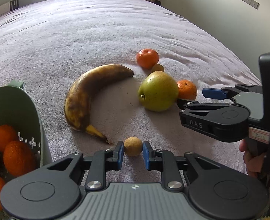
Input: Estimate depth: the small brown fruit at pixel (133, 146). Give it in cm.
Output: 14.7 cm
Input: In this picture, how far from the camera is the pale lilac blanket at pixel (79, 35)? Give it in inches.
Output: 13.4 in
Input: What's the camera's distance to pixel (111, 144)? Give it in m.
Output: 0.177 m
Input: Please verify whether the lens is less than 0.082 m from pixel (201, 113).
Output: no
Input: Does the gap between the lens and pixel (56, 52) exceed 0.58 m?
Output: no
